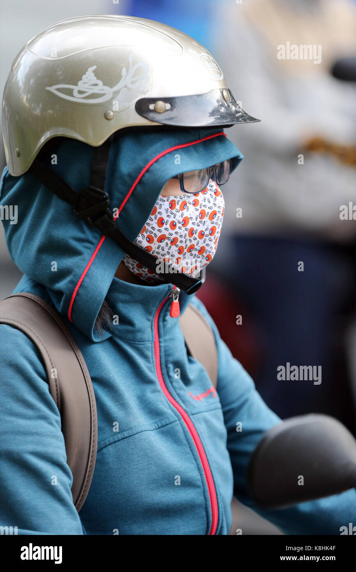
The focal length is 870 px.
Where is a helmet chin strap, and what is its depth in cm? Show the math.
Position in the image: (102, 214)
Edge pixels: (35, 159), (193, 293)
Apparent size = √((193 − 35)² + (293 − 159)²) = 207 px
True size ≈ 23.9 cm
Depth = focal length × true size / apparent size = 870 × 23.9 / 207 = 100.4 cm
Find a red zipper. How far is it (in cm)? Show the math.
Position in the image: (187, 422)
Edge pixels: (156, 312), (214, 533)
Apparent size = √((214 − 156)² + (533 − 312)²) = 228 px
True size ≈ 27.0 cm
Depth = focal length × true size / apparent size = 870 × 27.0 / 228 = 103.0 cm
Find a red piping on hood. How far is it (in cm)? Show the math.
Position in the image: (124, 203)
Edge pixels: (68, 318), (220, 131)
Apparent size = √((220 − 68)² + (318 − 131)²) = 241 px
True size ≈ 27.5 cm
Depth = focal length × true size / apparent size = 870 × 27.5 / 241 = 99.3 cm
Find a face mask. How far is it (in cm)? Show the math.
Position in the image: (180, 233)
Edge pixels: (138, 275), (222, 193)
Apparent size = √((222 − 138)² + (275 − 193)²) = 117 px
True size ≈ 14.1 cm
Depth = focal length × true size / apparent size = 870 × 14.1 / 117 = 104.8 cm
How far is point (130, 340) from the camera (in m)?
1.024
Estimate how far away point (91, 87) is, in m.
0.981
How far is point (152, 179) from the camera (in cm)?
98.8
